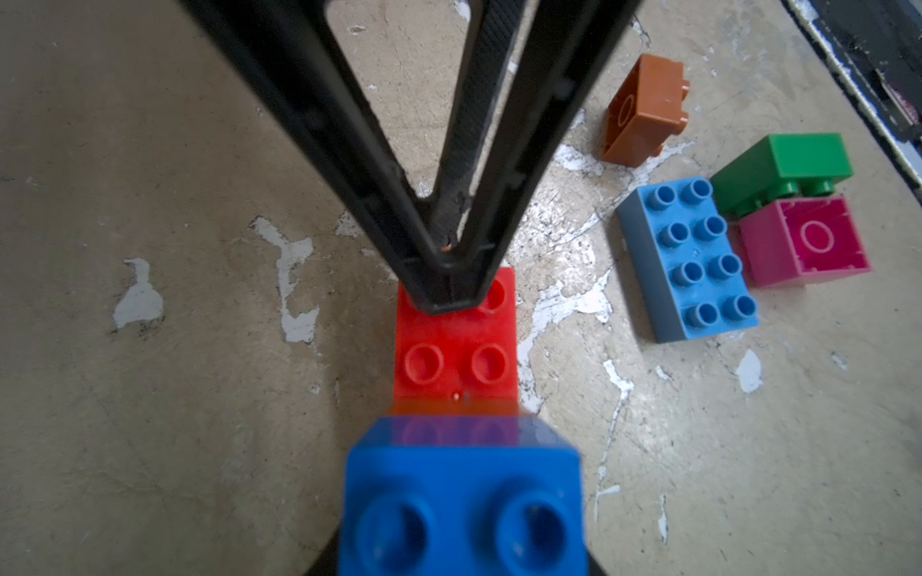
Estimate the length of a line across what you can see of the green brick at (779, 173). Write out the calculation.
Real size ≈ 2.5 cm
Endpoints: (770, 135), (786, 197)
Size in pixels = √((786 − 770)² + (197 − 135)²) = 64 px
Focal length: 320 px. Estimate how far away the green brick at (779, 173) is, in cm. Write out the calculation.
Depth = focal length × real size ÷ size in pixels = 320 × 2.5 ÷ 64 = 12.5 cm
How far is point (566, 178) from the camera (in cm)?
16.4
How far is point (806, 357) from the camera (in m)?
0.145
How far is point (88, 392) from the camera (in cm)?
13.5
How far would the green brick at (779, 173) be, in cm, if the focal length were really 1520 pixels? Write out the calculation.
Depth = focal length × real size ÷ size in pixels = 1520 × 2.5 ÷ 64 = 59.4 cm
